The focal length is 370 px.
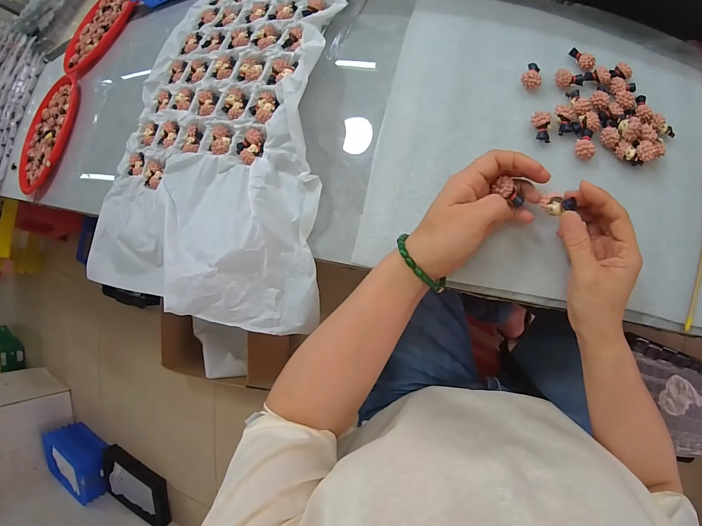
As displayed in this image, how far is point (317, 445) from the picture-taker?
276 mm

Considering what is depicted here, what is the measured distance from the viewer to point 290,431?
27.4cm

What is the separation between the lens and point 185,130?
0.395 meters

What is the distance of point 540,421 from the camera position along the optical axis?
27.7cm

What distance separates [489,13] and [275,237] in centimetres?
33.8

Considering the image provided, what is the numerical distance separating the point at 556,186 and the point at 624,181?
0.073 metres

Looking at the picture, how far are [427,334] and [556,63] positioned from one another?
382 millimetres

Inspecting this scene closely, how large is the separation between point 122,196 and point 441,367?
489 millimetres

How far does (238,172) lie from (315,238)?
0.108 meters

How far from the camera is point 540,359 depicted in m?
0.462

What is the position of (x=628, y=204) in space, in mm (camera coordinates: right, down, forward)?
(257, -60, 274)

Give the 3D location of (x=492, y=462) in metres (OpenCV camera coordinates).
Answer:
(0.090, 0.138, 0.213)

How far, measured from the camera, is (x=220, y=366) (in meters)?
1.041

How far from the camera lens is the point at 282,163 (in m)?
0.362

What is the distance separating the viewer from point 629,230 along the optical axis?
218mm

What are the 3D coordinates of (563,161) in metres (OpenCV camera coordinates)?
(0.193, -0.100, 0.295)

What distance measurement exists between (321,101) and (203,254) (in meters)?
0.199

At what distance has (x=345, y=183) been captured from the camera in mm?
360
